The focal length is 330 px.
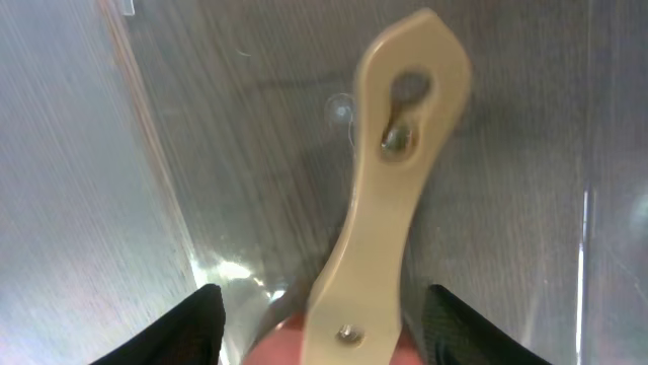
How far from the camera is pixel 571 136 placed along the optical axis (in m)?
0.116

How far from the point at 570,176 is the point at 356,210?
8.0 centimetres

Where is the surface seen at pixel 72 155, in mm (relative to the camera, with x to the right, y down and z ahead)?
(-112, -11, 146)

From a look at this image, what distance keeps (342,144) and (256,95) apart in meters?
0.038

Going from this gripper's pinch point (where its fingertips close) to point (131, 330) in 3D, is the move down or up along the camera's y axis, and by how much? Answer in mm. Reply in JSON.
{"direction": "down", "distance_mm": 42}

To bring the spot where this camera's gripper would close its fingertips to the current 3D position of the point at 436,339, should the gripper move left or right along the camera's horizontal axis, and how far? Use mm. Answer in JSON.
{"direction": "right", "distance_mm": 30}

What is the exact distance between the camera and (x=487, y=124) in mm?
119

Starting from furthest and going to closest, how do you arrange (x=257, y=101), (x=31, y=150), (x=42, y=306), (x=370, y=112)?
(x=42, y=306), (x=31, y=150), (x=257, y=101), (x=370, y=112)

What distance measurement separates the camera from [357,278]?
117 mm

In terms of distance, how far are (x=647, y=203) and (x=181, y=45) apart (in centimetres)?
18.3

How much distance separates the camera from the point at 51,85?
138 mm

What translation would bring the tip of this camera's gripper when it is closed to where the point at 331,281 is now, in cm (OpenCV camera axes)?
(0.4, 0.1, 2.3)

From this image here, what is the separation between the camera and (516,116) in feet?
0.383

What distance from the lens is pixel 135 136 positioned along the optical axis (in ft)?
0.456

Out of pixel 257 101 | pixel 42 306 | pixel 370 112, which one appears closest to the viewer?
pixel 370 112

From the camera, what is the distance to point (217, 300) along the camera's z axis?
92 mm

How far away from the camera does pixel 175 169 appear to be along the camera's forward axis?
0.141m

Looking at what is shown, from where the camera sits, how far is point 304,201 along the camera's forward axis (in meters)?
0.136

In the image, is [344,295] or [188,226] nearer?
[344,295]

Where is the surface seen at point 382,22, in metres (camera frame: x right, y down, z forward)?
(0.021, -0.055, 0.115)

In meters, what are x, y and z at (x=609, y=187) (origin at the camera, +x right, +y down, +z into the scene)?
(0.105, 0.002, 0.118)

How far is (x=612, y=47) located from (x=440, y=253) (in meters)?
0.091

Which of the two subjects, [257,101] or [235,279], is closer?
[257,101]

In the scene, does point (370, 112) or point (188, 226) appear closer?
point (370, 112)

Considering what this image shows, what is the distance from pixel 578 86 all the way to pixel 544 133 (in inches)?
0.71

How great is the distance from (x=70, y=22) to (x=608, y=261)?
231 mm

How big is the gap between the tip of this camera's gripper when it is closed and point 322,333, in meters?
0.034
